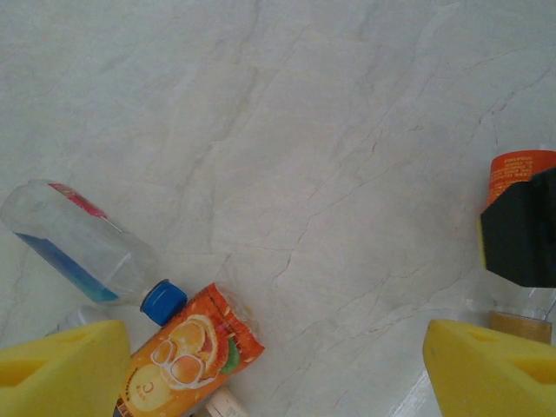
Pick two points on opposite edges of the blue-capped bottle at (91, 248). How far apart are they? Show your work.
Real span: about 16.2 cm
Endpoints: (18, 187), (171, 315)
Span in the image = sqrt((171 - 18)^2 + (315 - 187)^2) = 199 px
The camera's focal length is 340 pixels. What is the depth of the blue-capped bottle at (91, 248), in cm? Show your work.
Depth = focal length * real span / span in the image = 340 * 16.2 / 199 = 27.7 cm
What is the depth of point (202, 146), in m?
0.34
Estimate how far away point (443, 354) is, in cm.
8.4
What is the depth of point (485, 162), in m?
0.33
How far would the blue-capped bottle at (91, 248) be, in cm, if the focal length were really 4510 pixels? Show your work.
Depth = focal length * real span / span in the image = 4510 * 16.2 / 199 = 367.1 cm
